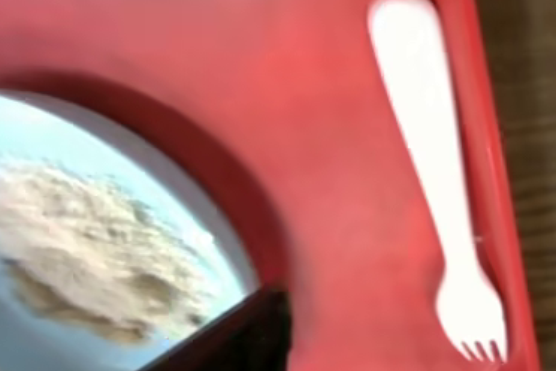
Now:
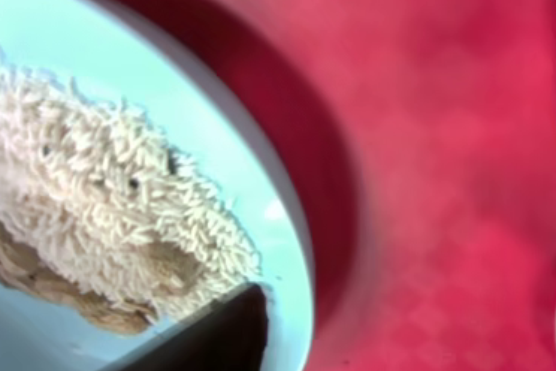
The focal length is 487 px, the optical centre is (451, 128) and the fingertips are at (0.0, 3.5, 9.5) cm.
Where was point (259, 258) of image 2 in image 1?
[216, 280]
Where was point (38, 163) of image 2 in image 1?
[42, 224]
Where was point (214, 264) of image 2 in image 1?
[184, 287]
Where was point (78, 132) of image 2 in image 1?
[67, 198]
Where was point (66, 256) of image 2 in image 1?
[76, 291]
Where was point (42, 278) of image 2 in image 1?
[63, 309]
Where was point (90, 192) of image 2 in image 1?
[83, 241]
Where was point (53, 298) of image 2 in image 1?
[72, 323]
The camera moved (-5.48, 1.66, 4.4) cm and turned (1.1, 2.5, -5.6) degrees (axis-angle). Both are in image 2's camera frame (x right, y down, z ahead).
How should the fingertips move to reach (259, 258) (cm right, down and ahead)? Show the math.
In image 1: (216, 280)
Lens distortion: small
Corrected for the turn = (216, 280) rotated by (-1.1, -2.5, 5.6) degrees = (173, 269)
Shift in x = 173 − 259 = -86 px
Pixels from centre = 173 − 451 = -278 px
Depth = (focal length × move right − pixels from centre × move ahead) ÷ shift = (487 × (-5.48) − (-278) × 4.4) ÷ (-86) = (-2668.76 − (-1223.2)) ÷ (-86) = -1445.56 ÷ (-86) = 16.8 cm
Right of the camera = (x − centre x) × depth ÷ focal length = (259 − 451) × 16.8 ÷ 487 = -6.6 cm
Down from the camera = (y − centre y) × depth ÷ focal length = (258 − 128) × 16.8 ÷ 487 = 4.5 cm
Offset = (right, down, depth) − fingertips = (-6.6, 4.5, 16.8) − (0.0, 3.5, 9.5) = (-6.6, 1.0, 7.3) cm
Is that point where the fingertips would close? no
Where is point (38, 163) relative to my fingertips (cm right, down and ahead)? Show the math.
In image 1: (42, 224)
Lens distortion: small
Corrected for the turn = (42, 224) rotated by (-1.1, -2.5, 5.6) degrees = (-5, 194)
Shift in x = -5 − 38 = -43 px
Pixels from centre = -5 − 451 = -456 px
Depth = (focal length × move right − pixels from centre × move ahead) ÷ shift = (487 × (-5.48) − (-456) × 4.4) ÷ (-43) = (-2668.76 − (-2006.4)) ÷ (-43) = -662.36 ÷ (-43) = 15.4 cm
Right of the camera ≈ -13.3 cm
Down from the camera ≈ 1.1 cm
Offset = (right, down, depth) − fingertips = (-13.3, 1.1, 15.4) − (0.0, 3.5, 9.5) = (-13.3, -2.4, 5.9) cm
Is that point where the fingertips would close? no
